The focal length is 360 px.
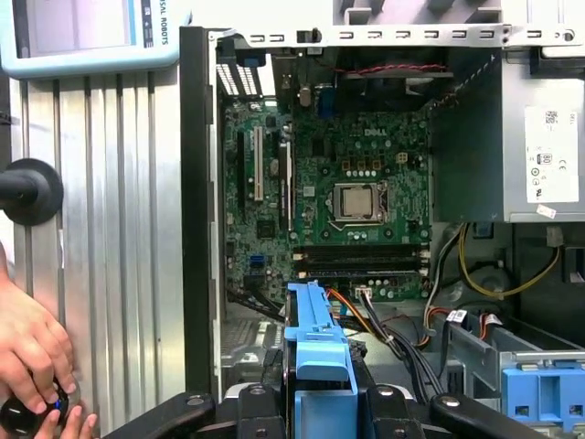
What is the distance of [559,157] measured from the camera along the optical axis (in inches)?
11.49

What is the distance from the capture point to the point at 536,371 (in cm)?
28.4

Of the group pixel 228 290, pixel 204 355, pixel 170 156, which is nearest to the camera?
pixel 204 355

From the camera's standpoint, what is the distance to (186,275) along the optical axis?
0.275m

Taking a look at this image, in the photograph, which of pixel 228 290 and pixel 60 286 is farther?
pixel 60 286

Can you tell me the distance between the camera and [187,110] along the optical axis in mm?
277

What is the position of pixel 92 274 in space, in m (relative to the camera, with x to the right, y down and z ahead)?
(-0.249, 0.063, 0.452)

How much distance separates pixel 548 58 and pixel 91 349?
0.565 meters

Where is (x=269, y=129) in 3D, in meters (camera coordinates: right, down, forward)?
(-0.026, -0.113, 0.431)

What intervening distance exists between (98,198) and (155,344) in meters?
0.197

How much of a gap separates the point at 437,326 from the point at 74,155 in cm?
48.0

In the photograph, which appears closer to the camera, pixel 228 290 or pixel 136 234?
pixel 228 290

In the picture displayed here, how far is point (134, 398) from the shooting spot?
452 mm

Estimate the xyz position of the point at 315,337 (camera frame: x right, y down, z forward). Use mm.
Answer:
(10, 45, 143)

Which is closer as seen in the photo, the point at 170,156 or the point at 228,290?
the point at 228,290

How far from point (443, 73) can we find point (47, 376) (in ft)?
1.668

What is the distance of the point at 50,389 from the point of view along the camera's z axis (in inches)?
16.20

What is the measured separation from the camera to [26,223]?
44.7 cm

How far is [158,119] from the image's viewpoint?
1.471ft

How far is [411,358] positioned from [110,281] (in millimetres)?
365

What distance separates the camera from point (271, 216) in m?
0.431

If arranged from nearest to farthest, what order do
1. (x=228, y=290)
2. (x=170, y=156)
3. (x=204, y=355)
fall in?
(x=204, y=355) → (x=228, y=290) → (x=170, y=156)

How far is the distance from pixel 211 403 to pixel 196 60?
9.95 inches
